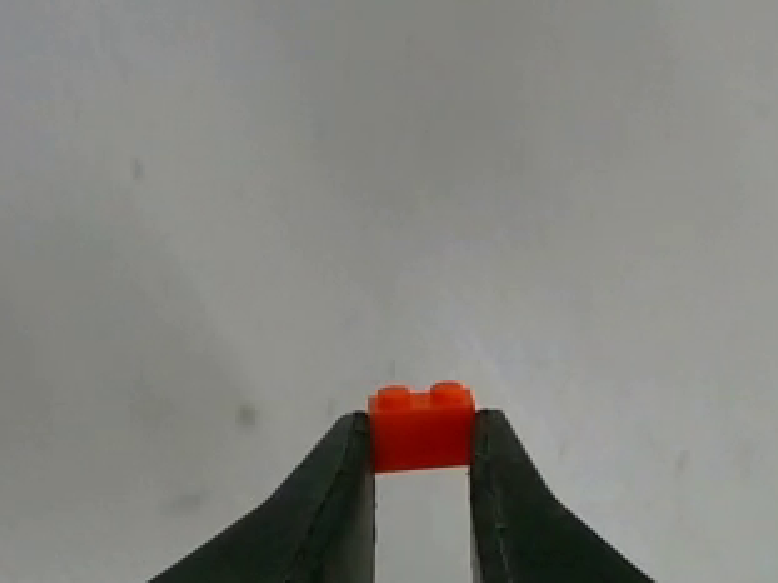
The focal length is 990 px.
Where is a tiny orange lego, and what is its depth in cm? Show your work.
Location: (421, 426)
Edge pixels: (419, 391), (426, 468)
Size in pixels = sqrt((426 - 419)**2 + (468 - 391)**2) = 77 px
True size ~ 1.1 cm
Distance from the camera = focal length * true size / size in pixels = 990 * 1.1 / 77 = 14.1 cm
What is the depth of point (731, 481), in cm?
29.2
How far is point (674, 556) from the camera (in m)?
0.29
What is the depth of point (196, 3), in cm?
25.7
